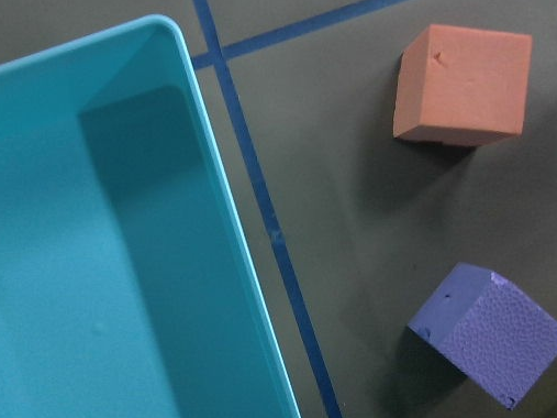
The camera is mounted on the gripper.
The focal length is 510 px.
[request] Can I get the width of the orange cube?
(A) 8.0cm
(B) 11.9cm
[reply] (A)
